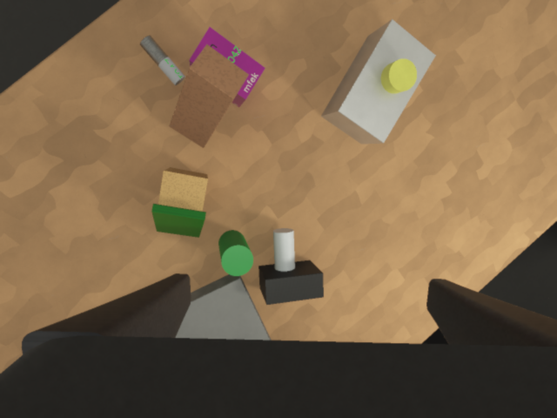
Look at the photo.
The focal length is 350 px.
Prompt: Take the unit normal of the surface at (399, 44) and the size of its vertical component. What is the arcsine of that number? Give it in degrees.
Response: approximately 90°

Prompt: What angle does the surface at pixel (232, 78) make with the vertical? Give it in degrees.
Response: approximately 62°

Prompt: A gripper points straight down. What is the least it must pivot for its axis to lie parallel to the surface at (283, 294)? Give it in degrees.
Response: approximately 90°

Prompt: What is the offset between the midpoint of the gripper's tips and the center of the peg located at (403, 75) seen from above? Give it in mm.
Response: approximately 205 mm

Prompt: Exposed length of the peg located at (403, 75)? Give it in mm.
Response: approximately 16 mm

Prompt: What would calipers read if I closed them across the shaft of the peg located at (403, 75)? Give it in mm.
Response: approximately 31 mm

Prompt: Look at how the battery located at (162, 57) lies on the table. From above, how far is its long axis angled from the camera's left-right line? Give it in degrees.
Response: approximately 50°

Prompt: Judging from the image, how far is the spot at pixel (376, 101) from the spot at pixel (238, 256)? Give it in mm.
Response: approximately 214 mm

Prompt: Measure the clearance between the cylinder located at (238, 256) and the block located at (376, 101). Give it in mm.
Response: approximately 166 mm

